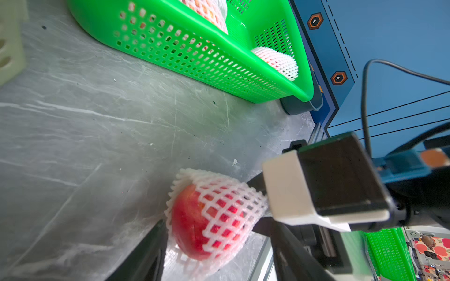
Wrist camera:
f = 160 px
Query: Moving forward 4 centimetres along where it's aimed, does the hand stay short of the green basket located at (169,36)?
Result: Yes
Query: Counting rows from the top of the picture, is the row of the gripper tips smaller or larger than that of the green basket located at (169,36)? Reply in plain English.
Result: The row number is larger for the gripper tips.
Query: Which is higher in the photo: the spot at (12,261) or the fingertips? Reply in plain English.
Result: In the photo, the fingertips appear higher than the spot at (12,261).
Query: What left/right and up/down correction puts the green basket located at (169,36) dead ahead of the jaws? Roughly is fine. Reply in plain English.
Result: 5 centimetres left and 10 centimetres up to line up with the green basket located at (169,36).
